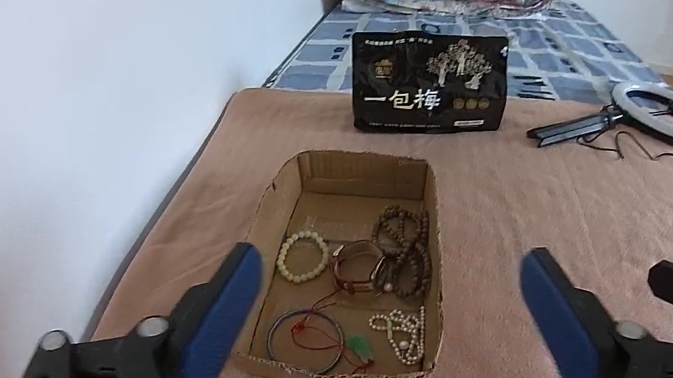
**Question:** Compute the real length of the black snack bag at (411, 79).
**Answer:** Estimated 23 centimetres.

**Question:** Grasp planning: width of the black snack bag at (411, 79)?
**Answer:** 15 centimetres, roughly.

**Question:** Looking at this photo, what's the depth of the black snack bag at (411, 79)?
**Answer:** 56 centimetres or so.

